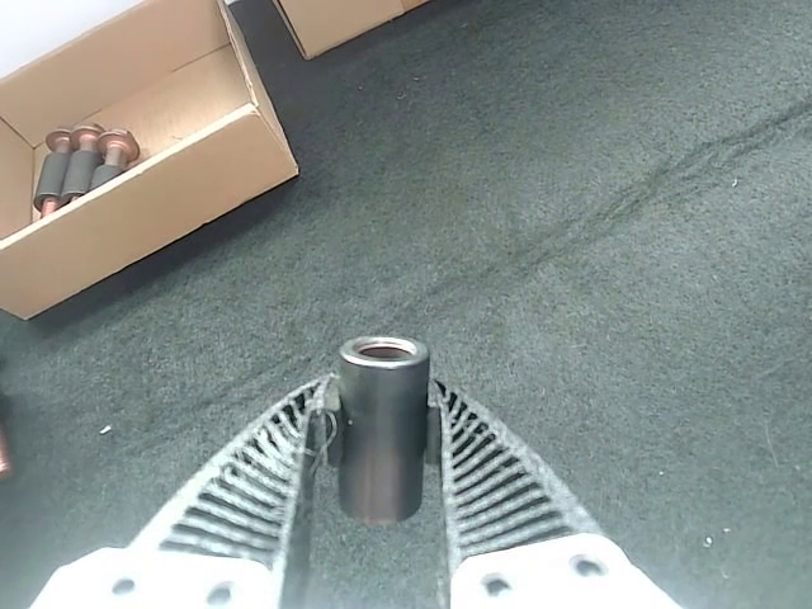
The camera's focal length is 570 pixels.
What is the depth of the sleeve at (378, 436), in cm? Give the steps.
Actual size ≈ 4.0 cm
Opposite edges: (371, 522), (388, 337)
Apparent size = √((388 − 371)² + (522 − 337)²) = 186 px
Distance from the camera = focal length × actual size ÷ apparent size = 570 × 4.0 ÷ 186 = 12.3 cm
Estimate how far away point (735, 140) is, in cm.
21.9
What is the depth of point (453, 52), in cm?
29.9
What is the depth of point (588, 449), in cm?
17.9
